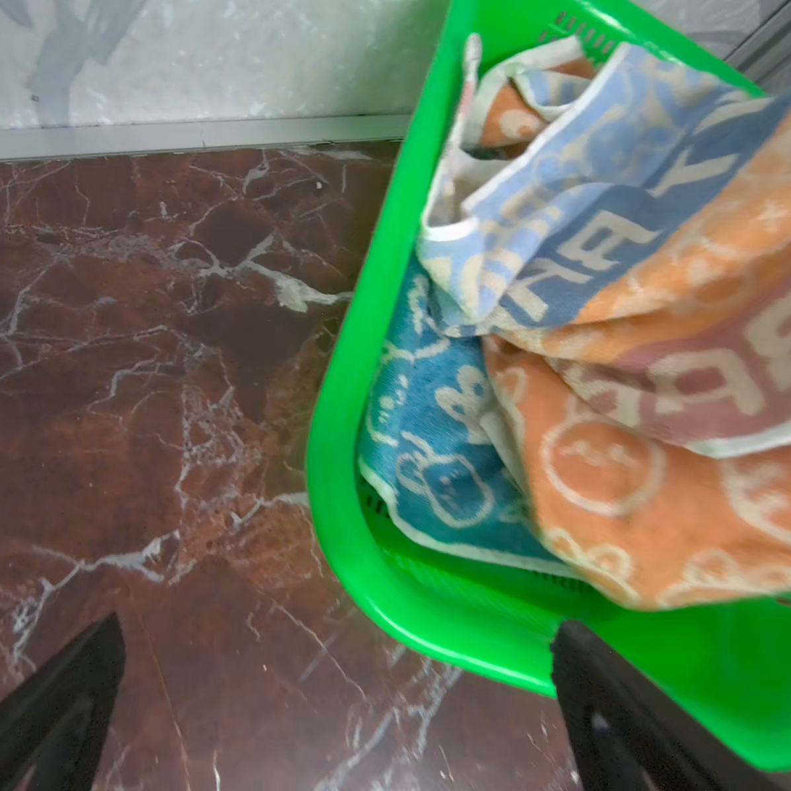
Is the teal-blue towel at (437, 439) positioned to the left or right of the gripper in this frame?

Right.

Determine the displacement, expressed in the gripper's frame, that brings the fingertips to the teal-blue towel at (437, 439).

6.2 cm to the right, 5.1 cm down and 16.0 cm forward.

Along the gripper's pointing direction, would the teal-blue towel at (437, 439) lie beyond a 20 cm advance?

No.

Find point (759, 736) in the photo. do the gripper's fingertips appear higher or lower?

Higher.

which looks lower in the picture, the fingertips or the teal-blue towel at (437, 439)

The fingertips.

